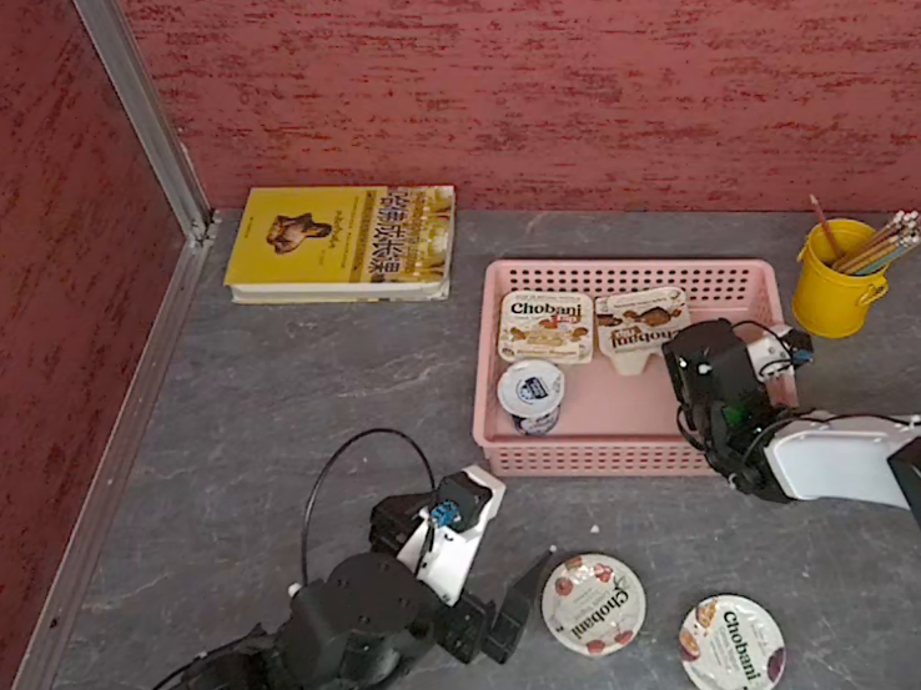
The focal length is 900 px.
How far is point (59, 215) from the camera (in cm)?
94.8
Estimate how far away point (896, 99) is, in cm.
112.2
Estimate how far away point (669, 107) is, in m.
1.129
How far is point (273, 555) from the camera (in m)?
0.928
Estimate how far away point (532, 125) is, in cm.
114.7
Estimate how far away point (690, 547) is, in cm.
93.2
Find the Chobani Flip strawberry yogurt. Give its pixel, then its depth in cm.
(533, 325), 106.2 cm
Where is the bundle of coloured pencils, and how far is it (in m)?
(902, 232), 0.992 m
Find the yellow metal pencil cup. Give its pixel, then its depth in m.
(831, 301), 1.061 m
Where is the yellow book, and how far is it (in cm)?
(291, 243), 115.1 cm
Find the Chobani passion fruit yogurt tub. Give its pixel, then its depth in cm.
(734, 645), 81.8 cm
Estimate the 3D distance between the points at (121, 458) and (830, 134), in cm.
94.9
